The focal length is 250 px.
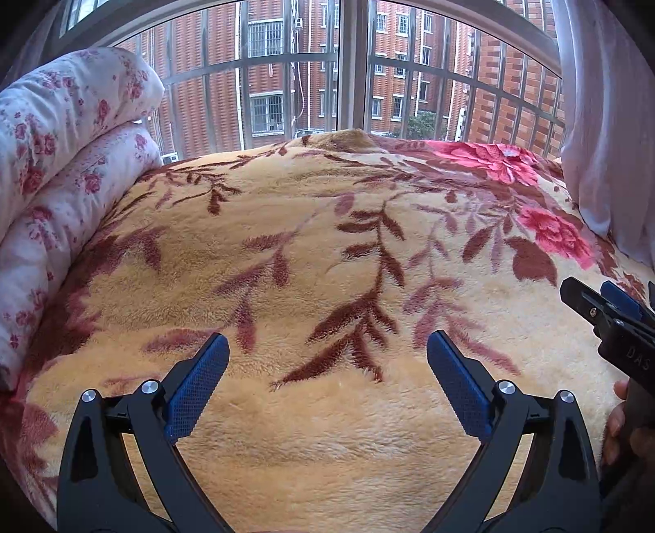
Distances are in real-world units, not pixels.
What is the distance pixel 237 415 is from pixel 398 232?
22.7cm

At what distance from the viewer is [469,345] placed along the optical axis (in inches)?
6.42

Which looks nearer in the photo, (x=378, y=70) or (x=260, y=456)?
(x=260, y=456)

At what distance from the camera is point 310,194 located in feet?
1.047

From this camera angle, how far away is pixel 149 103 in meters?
0.336

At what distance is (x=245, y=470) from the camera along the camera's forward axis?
8.5 cm

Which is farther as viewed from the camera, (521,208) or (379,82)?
(379,82)

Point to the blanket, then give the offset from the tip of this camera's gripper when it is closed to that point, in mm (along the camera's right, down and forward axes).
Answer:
(328, 254), offset (-1, -45, 97)

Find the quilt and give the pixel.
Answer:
[62,172]

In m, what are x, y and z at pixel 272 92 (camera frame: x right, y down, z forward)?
(-0.148, -0.449, 0.527)

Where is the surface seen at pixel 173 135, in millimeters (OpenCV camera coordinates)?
(-450, -375, 551)

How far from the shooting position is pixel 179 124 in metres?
0.534

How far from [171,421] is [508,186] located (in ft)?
1.981

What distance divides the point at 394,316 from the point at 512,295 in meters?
0.138

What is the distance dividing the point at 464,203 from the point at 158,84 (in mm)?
642

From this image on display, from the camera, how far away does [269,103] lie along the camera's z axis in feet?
1.794

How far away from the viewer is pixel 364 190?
1.094 feet

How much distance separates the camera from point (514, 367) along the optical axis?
0.132 metres

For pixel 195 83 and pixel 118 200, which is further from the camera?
pixel 195 83
